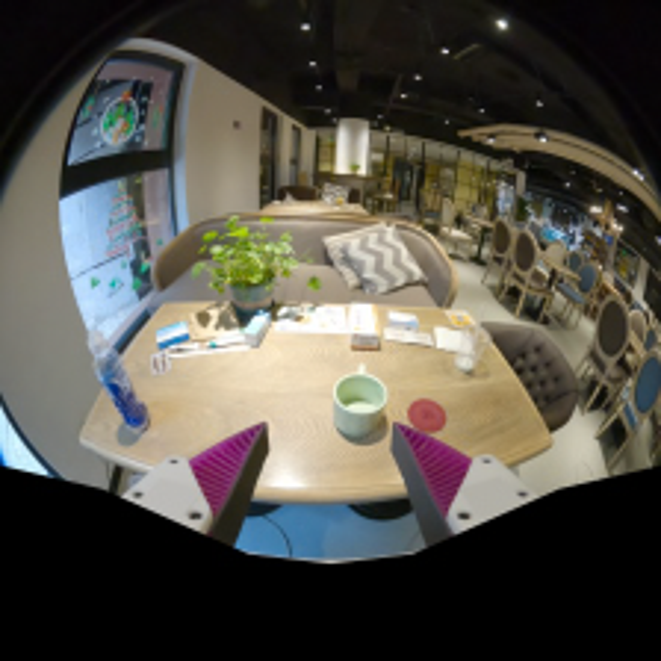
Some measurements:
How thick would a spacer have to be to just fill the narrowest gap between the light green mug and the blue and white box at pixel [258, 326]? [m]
0.27 m

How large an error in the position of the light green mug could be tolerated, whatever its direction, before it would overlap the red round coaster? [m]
0.07 m

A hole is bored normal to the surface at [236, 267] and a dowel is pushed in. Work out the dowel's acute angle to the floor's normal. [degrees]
69 degrees

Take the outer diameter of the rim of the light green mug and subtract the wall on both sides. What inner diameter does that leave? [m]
0.09 m

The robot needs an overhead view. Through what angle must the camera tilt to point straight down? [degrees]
53 degrees

